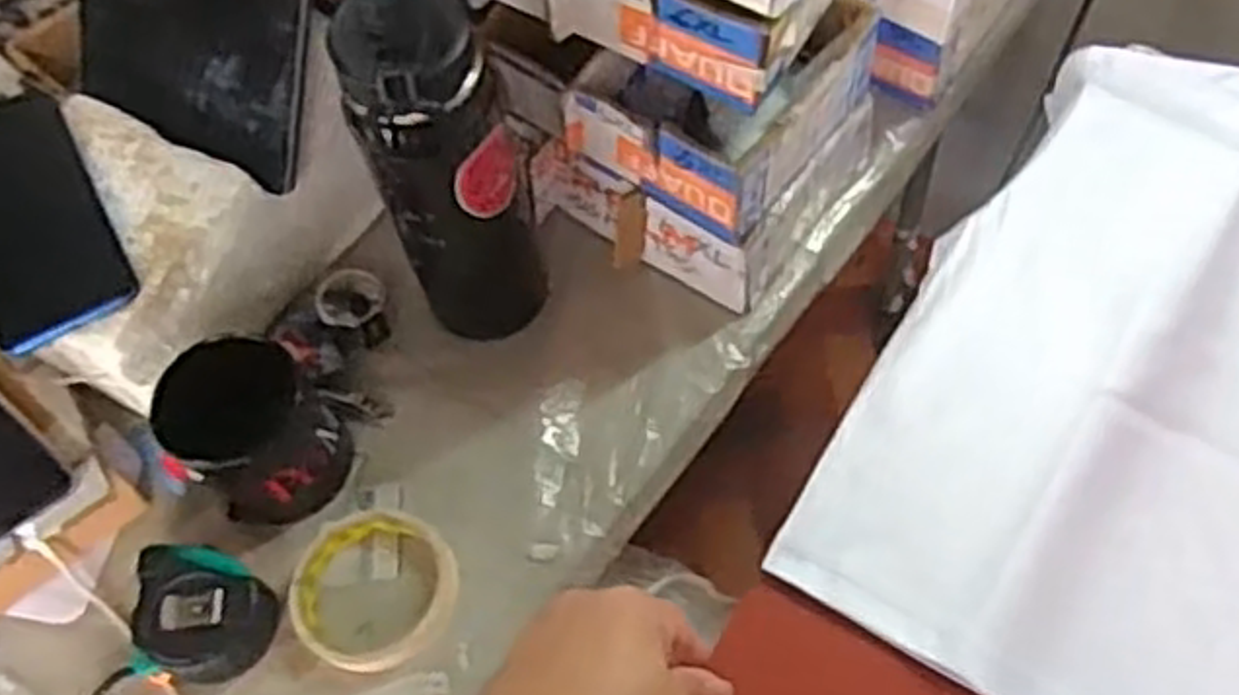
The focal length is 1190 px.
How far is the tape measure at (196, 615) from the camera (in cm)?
67.7
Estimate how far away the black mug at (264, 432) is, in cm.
70.1
